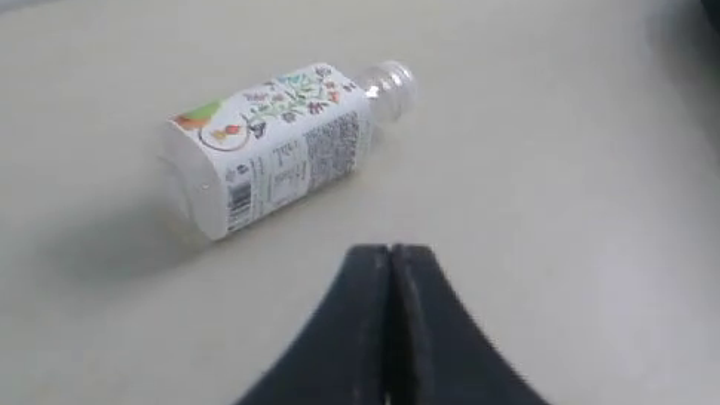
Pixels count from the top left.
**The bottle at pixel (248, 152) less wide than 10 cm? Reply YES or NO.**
YES.

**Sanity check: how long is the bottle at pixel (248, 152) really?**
17.1 cm.

